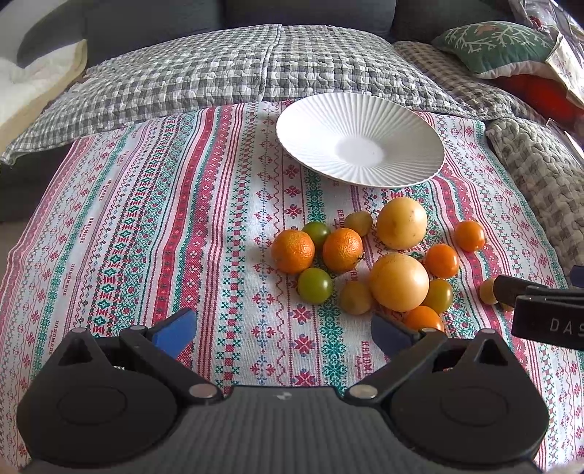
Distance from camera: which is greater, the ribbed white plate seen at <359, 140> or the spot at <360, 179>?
ribbed white plate seen at <359, 140>
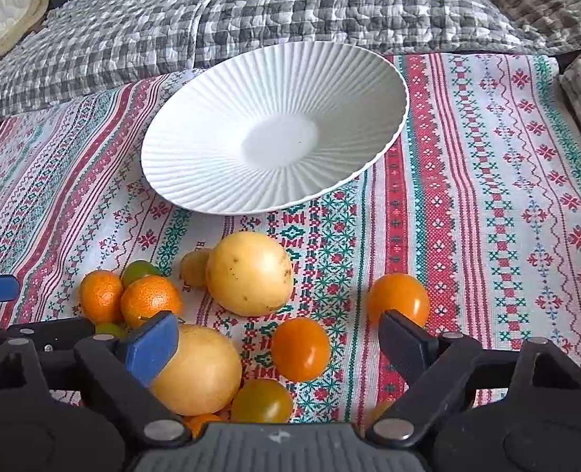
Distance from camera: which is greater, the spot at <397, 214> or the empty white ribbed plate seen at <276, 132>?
empty white ribbed plate seen at <276, 132>
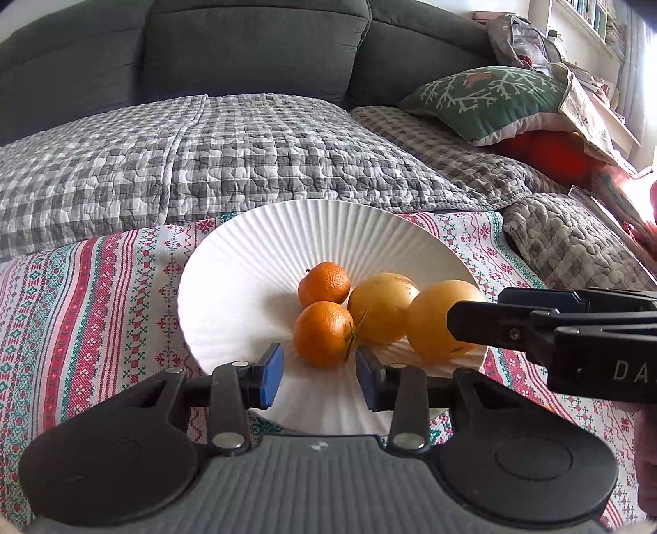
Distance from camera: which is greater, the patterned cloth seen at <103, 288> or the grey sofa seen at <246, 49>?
grey sofa
